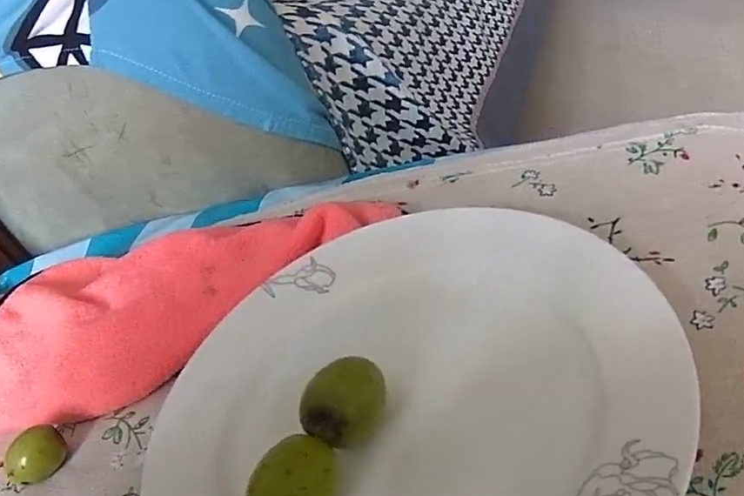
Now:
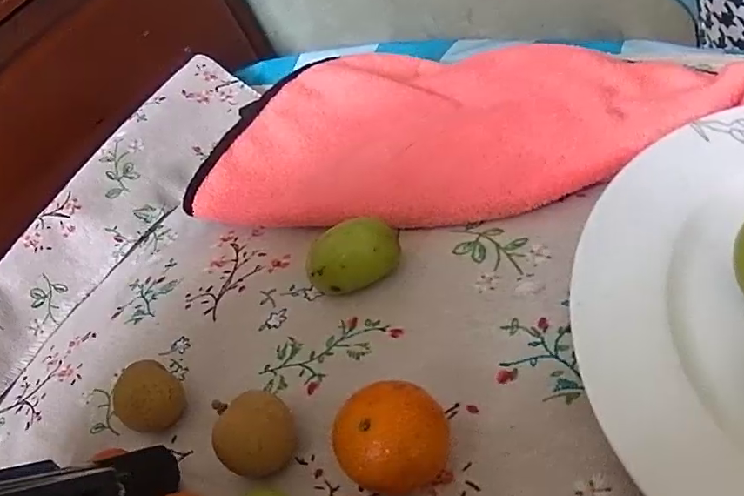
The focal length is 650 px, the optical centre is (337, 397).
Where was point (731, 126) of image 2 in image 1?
[296, 275]
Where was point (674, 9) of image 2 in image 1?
[307, 149]
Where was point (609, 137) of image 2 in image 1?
[201, 316]
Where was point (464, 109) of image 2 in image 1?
[106, 313]
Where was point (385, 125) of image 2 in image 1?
[56, 339]
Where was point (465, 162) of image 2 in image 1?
[102, 363]
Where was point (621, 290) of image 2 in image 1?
[182, 455]
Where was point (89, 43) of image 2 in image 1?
out of view
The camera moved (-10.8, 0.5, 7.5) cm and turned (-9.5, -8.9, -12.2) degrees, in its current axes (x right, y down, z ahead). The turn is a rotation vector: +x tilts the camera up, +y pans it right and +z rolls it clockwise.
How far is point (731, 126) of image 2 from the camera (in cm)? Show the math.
Match in image 1: (296, 275)
Lens distortion: too large to triangulate
Depth ≈ 19.9 cm
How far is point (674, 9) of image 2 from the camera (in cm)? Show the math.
Match in image 1: (307, 149)
Lens distortion: too large to triangulate
Depth ≈ 27.5 cm
